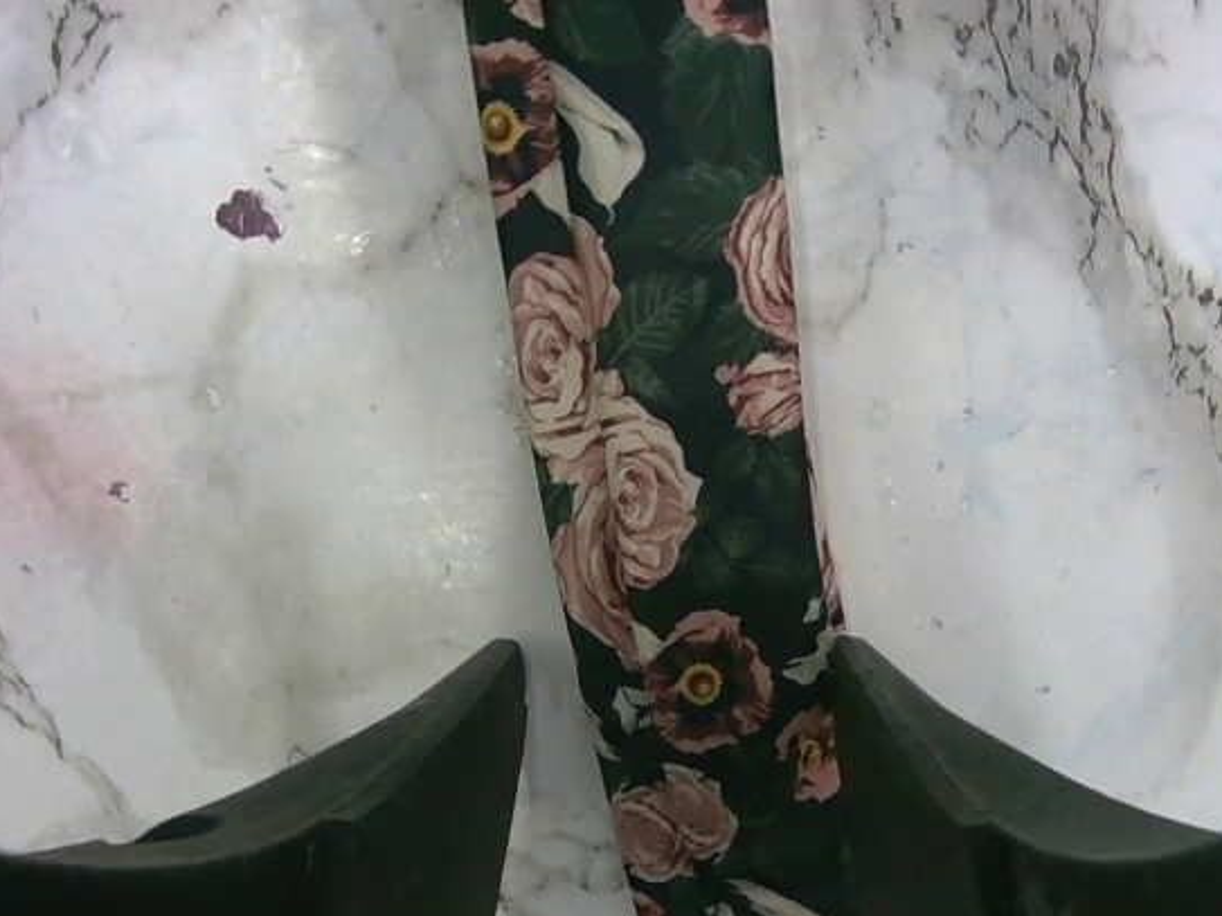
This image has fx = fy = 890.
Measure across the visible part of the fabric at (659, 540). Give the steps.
Actual size ≈ 4.3 cm
Opposite edges: (553, 553), (815, 522)
Size in the image = sqrt((815 - 553)^2 + (553 - 522)^2) = 264 px
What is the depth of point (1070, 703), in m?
0.161
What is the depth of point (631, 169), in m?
0.132
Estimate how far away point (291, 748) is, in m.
0.155
